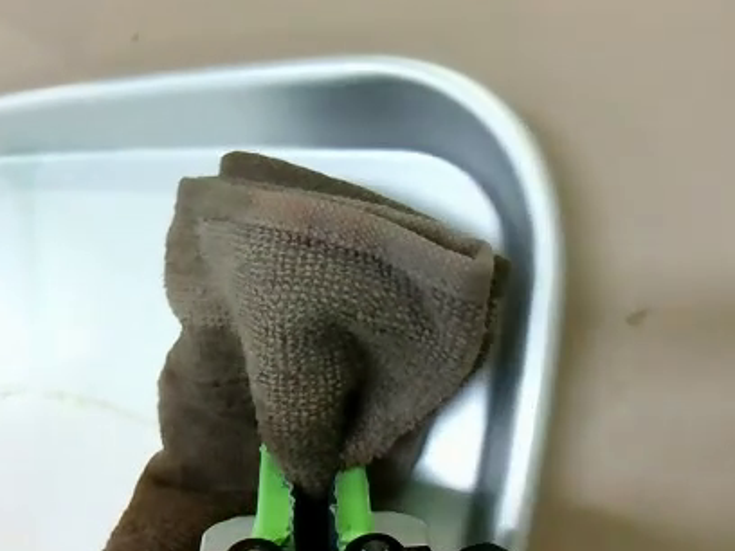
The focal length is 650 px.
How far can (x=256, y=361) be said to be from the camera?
0.120 metres

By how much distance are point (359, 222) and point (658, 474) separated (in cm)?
9.1

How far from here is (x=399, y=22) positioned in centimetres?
18.1

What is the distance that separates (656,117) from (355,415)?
0.102 m

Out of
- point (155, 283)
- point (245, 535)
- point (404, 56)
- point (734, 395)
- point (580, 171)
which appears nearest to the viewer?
point (245, 535)

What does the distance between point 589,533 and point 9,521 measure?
0.208 m

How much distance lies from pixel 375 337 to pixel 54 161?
16.9 centimetres

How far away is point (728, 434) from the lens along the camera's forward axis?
0.441 feet

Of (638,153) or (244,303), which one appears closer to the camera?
(244,303)

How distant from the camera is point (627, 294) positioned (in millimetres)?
149

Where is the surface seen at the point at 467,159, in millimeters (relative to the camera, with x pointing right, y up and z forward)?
(25, 28, 158)

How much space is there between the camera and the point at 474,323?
12.4 cm

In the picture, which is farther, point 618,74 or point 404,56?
point 404,56

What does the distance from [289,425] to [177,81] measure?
4.43 inches

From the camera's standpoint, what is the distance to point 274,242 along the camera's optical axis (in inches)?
4.72

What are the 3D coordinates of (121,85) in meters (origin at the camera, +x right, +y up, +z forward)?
(-0.075, 0.060, 0.189)

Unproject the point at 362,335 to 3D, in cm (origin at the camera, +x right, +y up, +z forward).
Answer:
(-0.1, -1.1, 12.1)

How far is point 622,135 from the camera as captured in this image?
0.503 feet

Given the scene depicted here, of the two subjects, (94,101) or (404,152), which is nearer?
(404,152)

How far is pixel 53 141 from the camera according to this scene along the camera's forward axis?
22.1 cm

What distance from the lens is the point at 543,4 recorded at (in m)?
0.165

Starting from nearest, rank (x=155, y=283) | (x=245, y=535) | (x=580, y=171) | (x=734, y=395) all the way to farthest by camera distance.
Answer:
(x=245, y=535), (x=734, y=395), (x=580, y=171), (x=155, y=283)

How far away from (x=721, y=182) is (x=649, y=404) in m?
0.055
